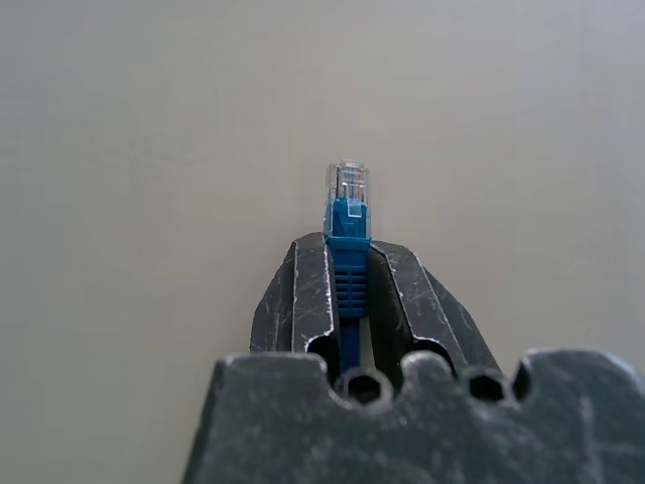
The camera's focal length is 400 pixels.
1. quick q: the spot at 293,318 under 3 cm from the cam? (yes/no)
No
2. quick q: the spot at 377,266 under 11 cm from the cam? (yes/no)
Yes
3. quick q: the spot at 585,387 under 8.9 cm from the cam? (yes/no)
Yes
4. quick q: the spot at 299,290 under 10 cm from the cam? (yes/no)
Yes
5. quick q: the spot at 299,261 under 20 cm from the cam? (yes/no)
Yes
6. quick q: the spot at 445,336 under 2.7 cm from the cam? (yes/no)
No
